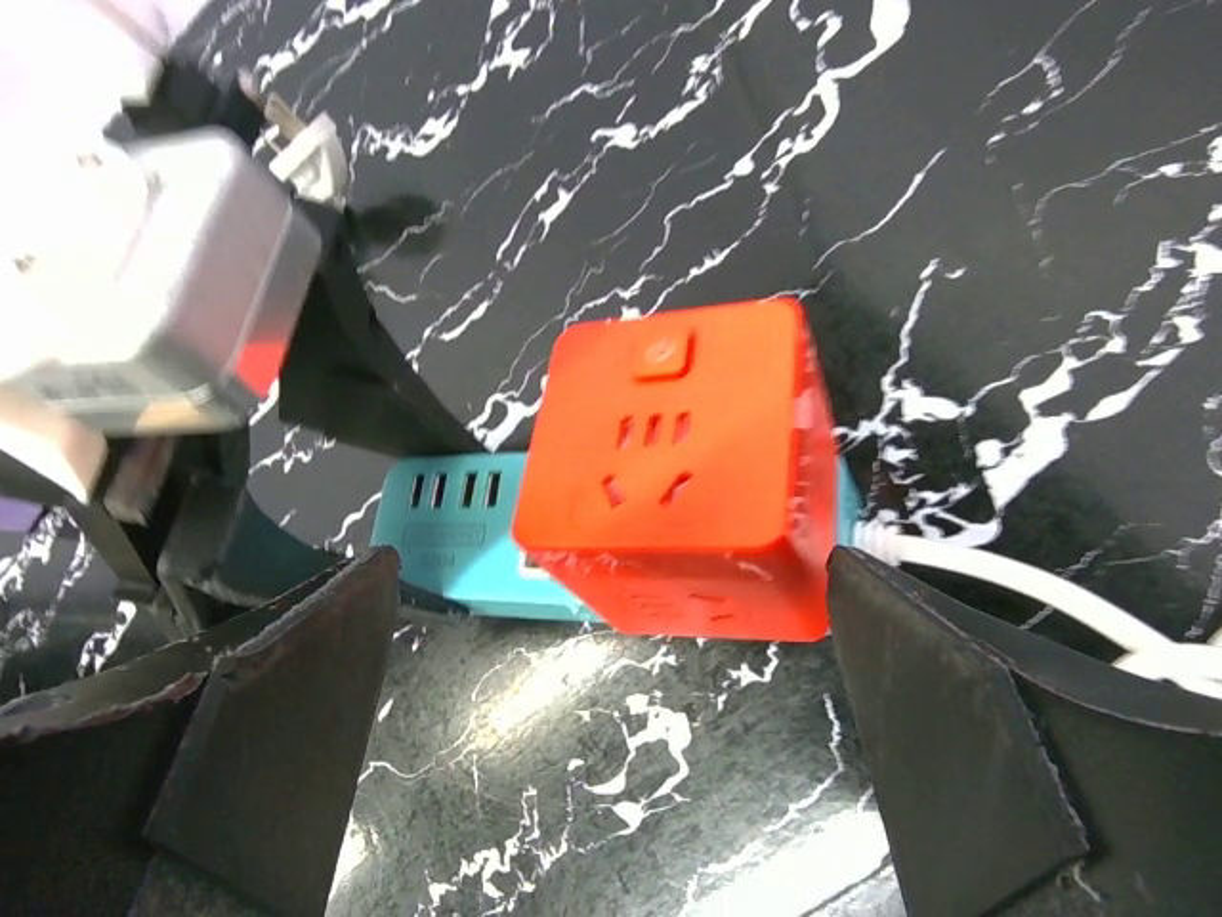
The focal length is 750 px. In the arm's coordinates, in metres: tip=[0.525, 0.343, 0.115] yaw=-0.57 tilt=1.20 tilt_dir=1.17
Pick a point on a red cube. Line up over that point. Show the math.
Red cube: pixel (678, 469)
Spot straight below the gripper: (626, 569)
Error right in the image: about 0.014 m
Error up in the image: about 0.019 m
Image right, in the arm's axes = (cos(yaw), sin(yaw)) = (cos(-0.57), sin(-0.57)) = (0.842, -0.540)
Image up, in the arm's axes = (-sin(yaw), cos(yaw)) = (0.540, 0.842)
Move = error right * image right + error up * image up = 0.014 * (0.842, -0.540) + 0.019 * (0.540, 0.842) = (0.022, 0.008) m
Target = tip + move = (0.525, 0.343) + (0.022, 0.008) = (0.547, 0.351) m
Distance to move = sqrt(0.022^2 + 0.008^2) = 0.023 m
Lined up already (within 0.02 m)? 0.023 >= 0.02, so no
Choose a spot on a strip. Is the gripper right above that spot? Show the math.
Strip: pixel (449, 516)
Spot straight below the gripper: (626, 569)
Error right in the image: about -0.088 m
Error up in the image: about 0.032 m
Image right, in the arm's axes = (cos(yaw), sin(yaw)) = (cos(-0.57), sin(-0.57)) = (0.842, -0.540)
Image up, in the arm's axes = (-sin(yaw), cos(yaw)) = (0.540, 0.842)
Move = error right * image right + error up * image up = -0.088 * (0.842, -0.540) + 0.032 * (0.540, 0.842) = (-0.057, 0.074) m
Target = tip + move = (0.525, 0.343) + (-0.057, 0.074) = (0.468, 0.417) m
Distance to move = sqrt((-0.057)^2 + 0.074^2) = 0.093 m
Lined up (within 0.02 m)? 0.093 >= 0.02, so no
